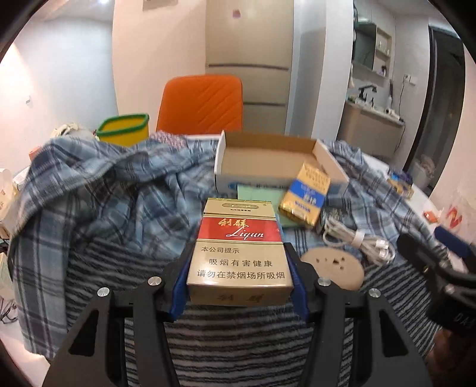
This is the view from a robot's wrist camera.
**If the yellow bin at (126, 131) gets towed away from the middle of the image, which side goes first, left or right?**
left

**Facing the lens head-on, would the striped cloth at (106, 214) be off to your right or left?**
right

